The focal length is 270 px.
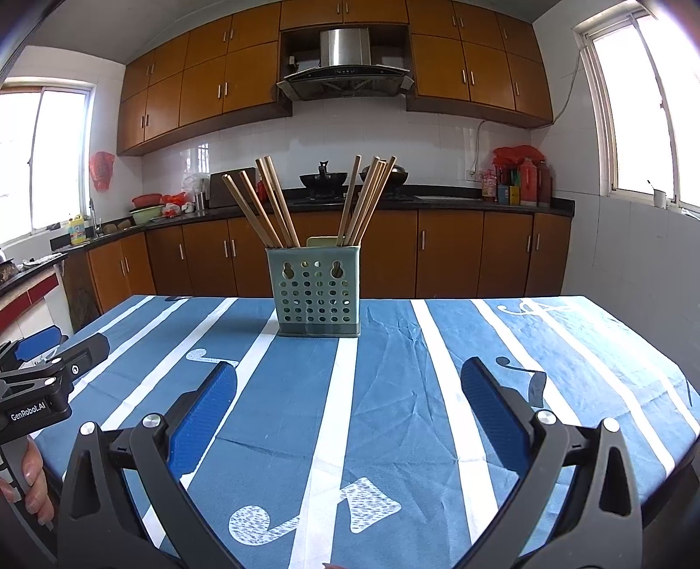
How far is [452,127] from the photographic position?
5.761 feet

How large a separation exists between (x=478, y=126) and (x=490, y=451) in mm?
2287

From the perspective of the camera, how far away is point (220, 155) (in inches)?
75.46

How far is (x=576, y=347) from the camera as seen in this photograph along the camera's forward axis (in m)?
0.325

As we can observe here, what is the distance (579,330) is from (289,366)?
51.9 cm

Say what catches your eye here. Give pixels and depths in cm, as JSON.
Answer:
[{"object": "perforated green plastic holder", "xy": [316, 298], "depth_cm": 39.4}, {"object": "wooden chopsticks", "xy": [280, 206], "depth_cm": 32.5}]

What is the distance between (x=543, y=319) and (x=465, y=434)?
0.346 m

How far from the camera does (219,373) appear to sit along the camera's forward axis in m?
0.099

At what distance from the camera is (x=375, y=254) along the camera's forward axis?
1.558 m

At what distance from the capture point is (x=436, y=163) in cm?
186.3

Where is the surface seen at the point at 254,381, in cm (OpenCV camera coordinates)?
(-12.0, 12.2, 31.3)

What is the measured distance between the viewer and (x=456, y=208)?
4.719 feet

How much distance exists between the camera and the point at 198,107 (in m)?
1.436

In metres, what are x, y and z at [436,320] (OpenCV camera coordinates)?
(0.152, 0.063, 0.456)

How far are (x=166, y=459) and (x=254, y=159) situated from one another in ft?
7.416

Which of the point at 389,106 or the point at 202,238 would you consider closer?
the point at 202,238
